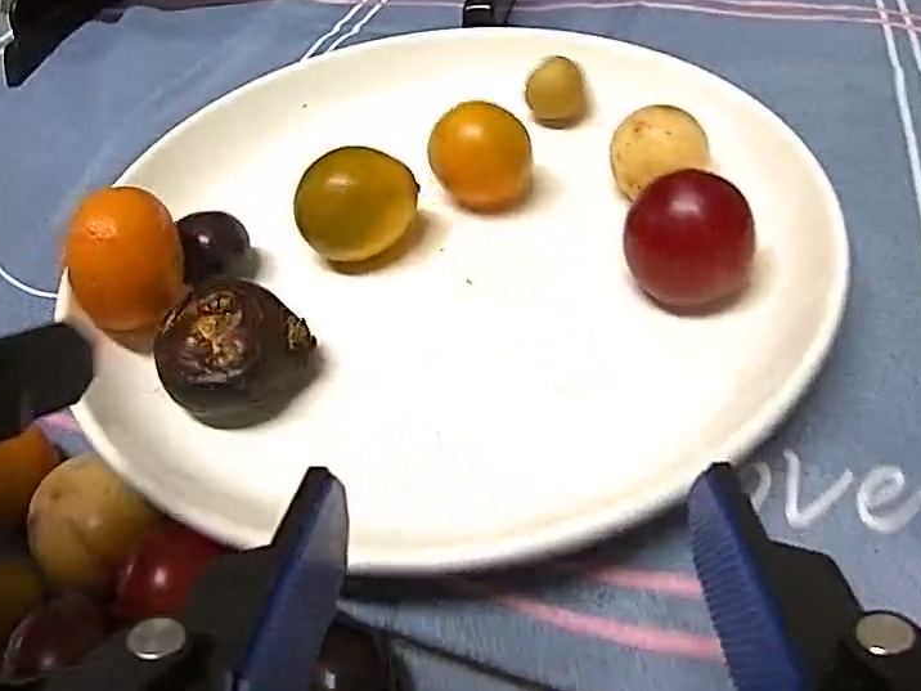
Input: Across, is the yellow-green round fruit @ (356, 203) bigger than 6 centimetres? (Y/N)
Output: N
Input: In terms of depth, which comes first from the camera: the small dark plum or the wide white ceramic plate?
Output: the wide white ceramic plate
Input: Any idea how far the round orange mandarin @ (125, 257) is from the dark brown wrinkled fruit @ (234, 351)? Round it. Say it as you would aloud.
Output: five centimetres
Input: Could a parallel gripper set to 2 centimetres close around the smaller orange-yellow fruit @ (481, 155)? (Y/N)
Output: N
